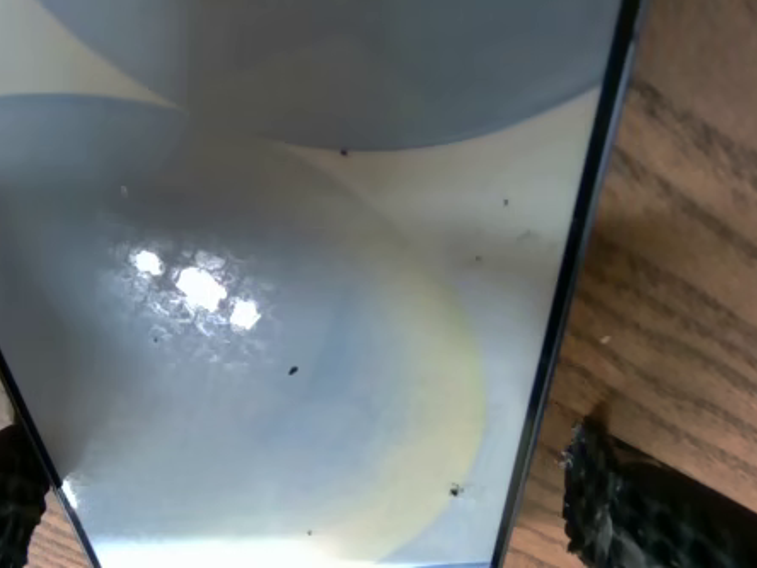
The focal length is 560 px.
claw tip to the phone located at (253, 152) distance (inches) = 2.2
